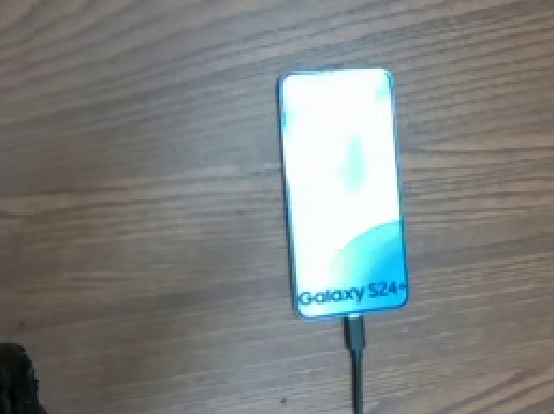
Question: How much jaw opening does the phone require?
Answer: 73 millimetres.

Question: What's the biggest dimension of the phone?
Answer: 159 millimetres.

